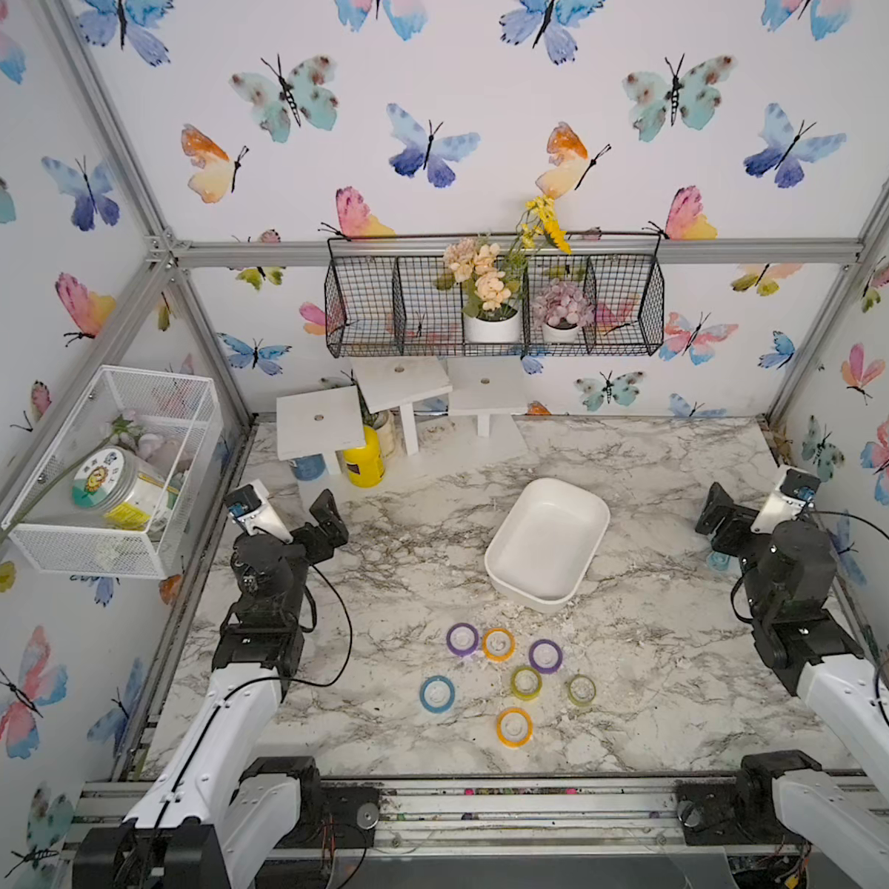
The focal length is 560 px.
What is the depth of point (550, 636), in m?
0.922
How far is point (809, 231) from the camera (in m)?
0.949
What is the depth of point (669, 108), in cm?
81.5
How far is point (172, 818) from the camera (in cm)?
42.2
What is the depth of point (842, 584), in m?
1.016
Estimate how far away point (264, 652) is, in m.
0.596
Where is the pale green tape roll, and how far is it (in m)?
(581, 688), 0.864 m
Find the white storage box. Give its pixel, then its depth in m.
(544, 551), 1.024 m
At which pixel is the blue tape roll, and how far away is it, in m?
(424, 701), 0.850 m
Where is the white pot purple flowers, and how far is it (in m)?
(563, 307), 0.889 m
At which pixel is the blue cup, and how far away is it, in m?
(311, 467), 1.077 m
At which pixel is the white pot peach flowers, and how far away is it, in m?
(488, 277), 0.822 m
